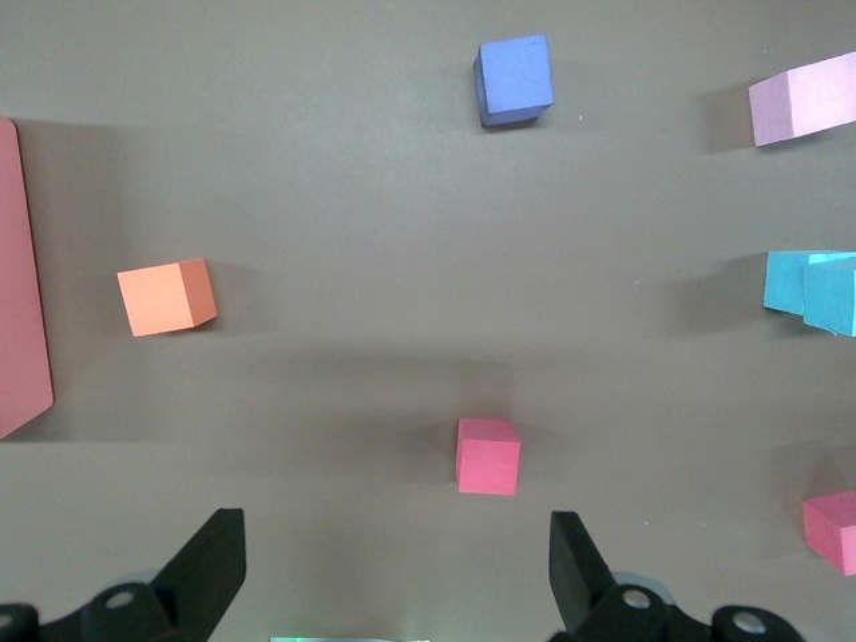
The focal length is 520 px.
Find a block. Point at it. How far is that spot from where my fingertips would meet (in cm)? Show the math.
Where the fingertips would meet: at (399, 522), depth ≈ 16.4 cm
Block: at (510, 67), depth ≈ 45.2 cm
Forward = object depth − fingertip depth = 45.2 − 16.4 = 28.8 cm
Right of the fingertips ≈ 7.9 cm
Down from the fingertips ≈ -28.9 cm
Straight-line distance = √(forward² + right² + down²) = √(28.8² + 7.9² + (-28.9)²) = 41.6 cm
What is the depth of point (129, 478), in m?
0.581
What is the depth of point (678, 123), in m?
0.521
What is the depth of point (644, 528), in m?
0.607
